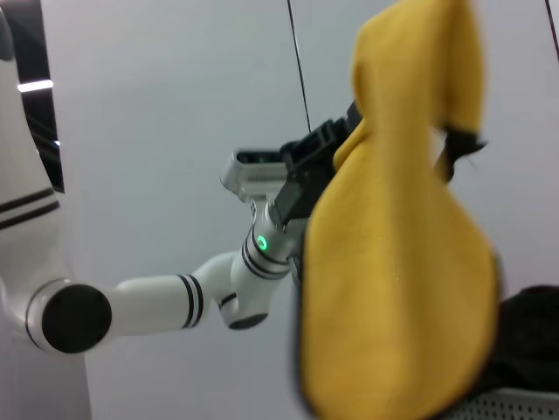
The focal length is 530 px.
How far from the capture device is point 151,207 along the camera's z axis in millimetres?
802

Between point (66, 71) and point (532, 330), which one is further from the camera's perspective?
point (66, 71)

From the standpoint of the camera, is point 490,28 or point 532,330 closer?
point 532,330

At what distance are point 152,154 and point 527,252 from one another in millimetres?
572

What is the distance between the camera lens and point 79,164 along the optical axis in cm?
81.2

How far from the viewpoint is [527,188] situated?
776 millimetres

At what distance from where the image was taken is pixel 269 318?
0.787 metres

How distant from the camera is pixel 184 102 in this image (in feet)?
2.669

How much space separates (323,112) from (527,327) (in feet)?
1.345

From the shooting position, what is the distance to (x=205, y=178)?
80.3 cm

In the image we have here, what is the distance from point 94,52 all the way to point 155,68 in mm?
97

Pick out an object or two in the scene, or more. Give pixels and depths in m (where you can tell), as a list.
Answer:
- storage box [524, 405]: 0.504 m
- towel [393, 263]

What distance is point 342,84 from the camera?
807mm

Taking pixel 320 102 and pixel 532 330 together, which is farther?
pixel 320 102

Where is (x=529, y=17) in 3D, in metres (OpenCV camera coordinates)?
(0.361, -0.286, 0.790)

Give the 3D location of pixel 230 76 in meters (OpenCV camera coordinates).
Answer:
(-0.085, -0.207, 0.814)

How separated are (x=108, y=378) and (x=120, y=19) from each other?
54.5cm

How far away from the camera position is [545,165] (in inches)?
30.54
